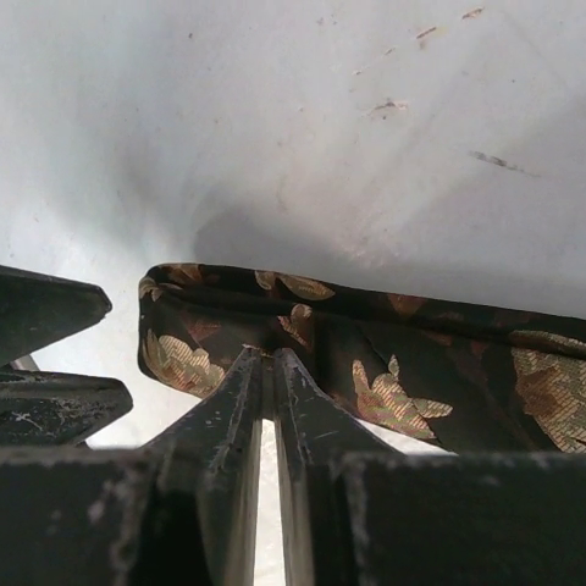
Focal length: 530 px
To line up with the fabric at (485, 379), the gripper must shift right.
